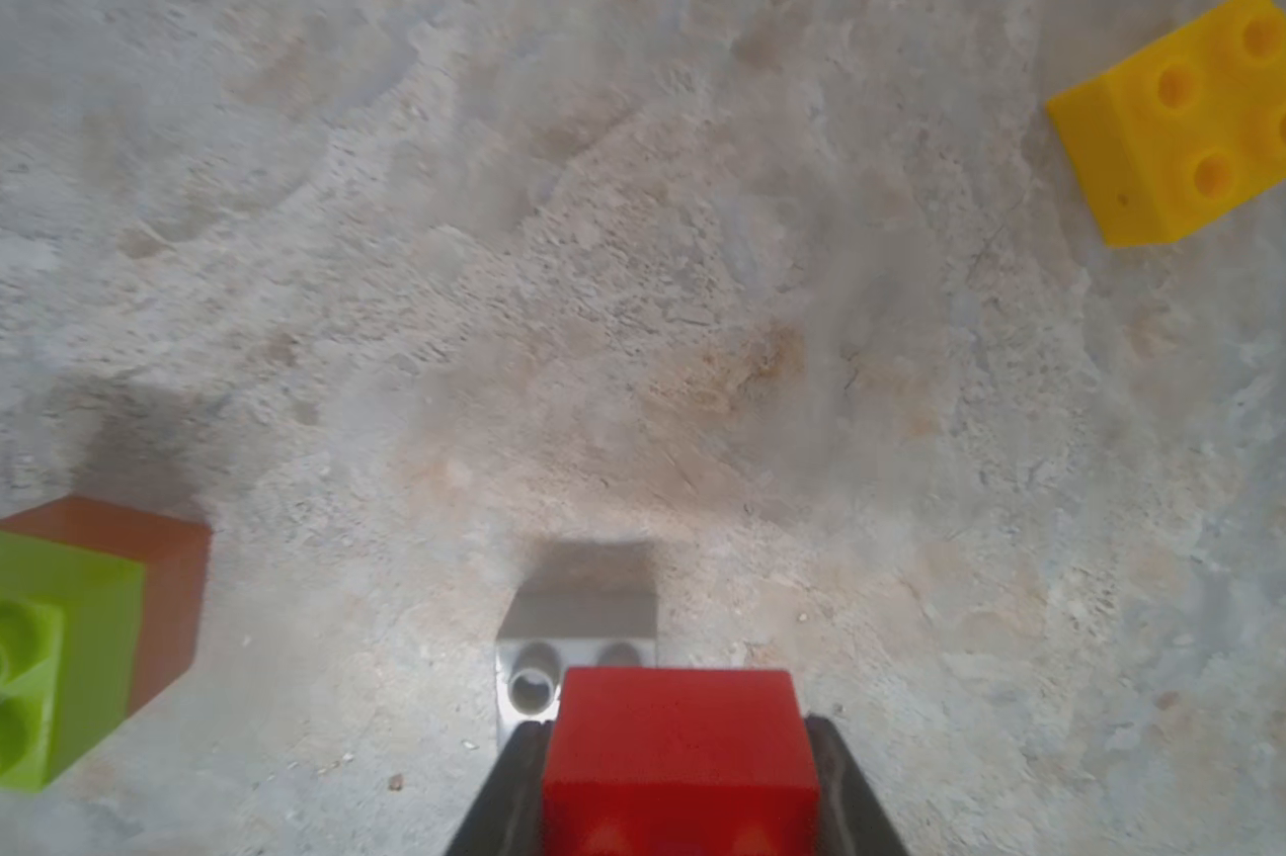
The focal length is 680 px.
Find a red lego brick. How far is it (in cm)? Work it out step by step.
Location: (681, 785)
Endpoints: (543, 798), (817, 798)
Size in the image = 817 − 543 = 274 px
True size ≈ 2.9 cm
Depth = focal length × true size / size in the image = 680 × 2.9 / 274 = 7.2 cm
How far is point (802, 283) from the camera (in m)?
0.146
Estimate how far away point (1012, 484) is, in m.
0.151
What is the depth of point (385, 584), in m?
0.152
